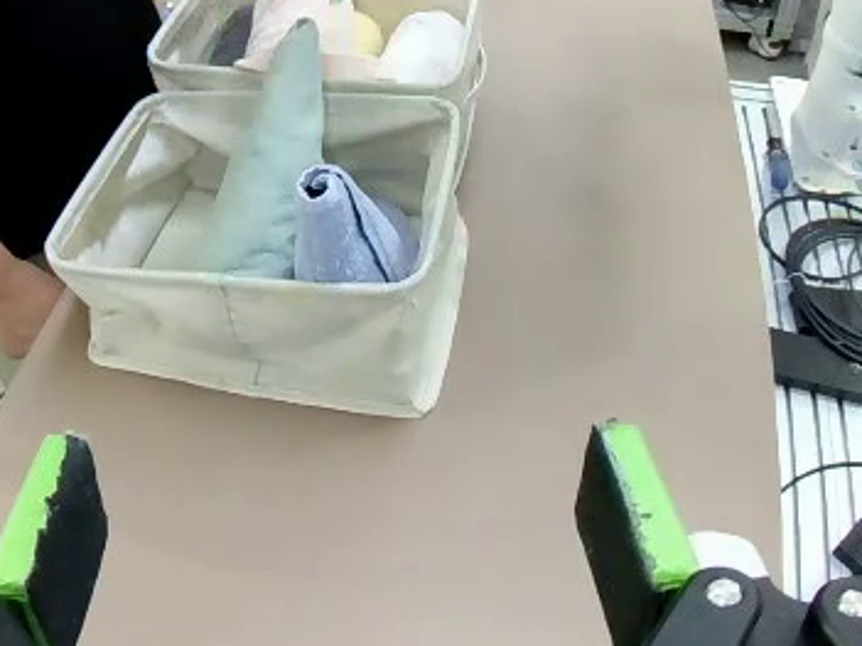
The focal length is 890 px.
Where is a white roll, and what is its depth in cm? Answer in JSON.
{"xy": [426, 47], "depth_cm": 82.5}
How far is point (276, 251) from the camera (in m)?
0.673
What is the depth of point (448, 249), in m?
0.683
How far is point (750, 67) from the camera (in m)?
2.431
